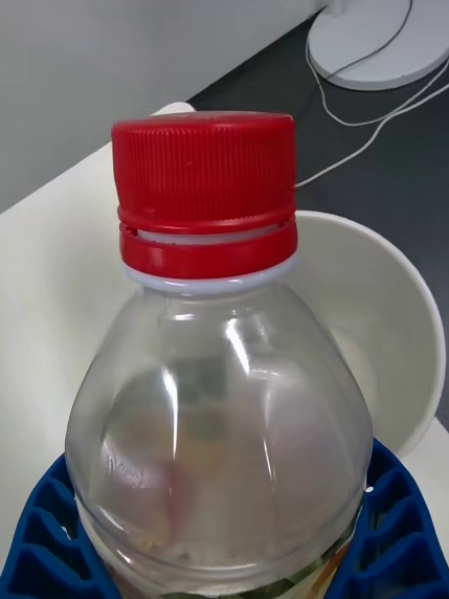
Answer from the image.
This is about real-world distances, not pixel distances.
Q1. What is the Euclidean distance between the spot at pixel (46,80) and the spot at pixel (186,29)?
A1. I'd say 0.56 metres.

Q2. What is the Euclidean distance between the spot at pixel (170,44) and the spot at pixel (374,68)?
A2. I'd say 0.79 metres.

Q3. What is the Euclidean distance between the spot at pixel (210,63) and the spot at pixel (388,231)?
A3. I'd say 1.05 metres.

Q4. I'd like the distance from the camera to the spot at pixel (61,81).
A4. 1.43 metres from the camera.

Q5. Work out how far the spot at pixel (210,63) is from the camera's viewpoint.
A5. The camera is 1.70 metres from the spot at pixel (210,63).

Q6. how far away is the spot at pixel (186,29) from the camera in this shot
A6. About 1.53 metres.

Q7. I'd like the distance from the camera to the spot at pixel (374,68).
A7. Roughly 1.53 metres.

